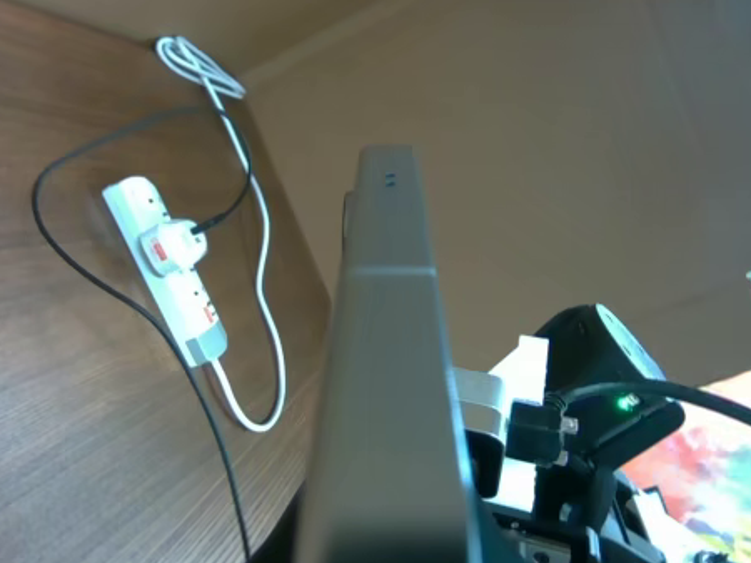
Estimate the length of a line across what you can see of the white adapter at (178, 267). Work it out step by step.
Real span ≈ 20.0 cm
Edge pixels: (135, 177), (220, 355)
Span in the image = sqrt((220 - 135)^2 + (355 - 177)^2) = 197 px
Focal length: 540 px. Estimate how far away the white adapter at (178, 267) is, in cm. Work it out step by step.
Depth = focal length * real span / span in the image = 540 * 20.0 / 197 = 54.8 cm
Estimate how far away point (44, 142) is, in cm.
48.3
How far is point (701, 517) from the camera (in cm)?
229.5
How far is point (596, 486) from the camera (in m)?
0.27
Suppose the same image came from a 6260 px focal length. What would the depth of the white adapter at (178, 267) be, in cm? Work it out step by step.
Depth = focal length * real span / span in the image = 6260 * 20.0 / 197 = 635.5 cm
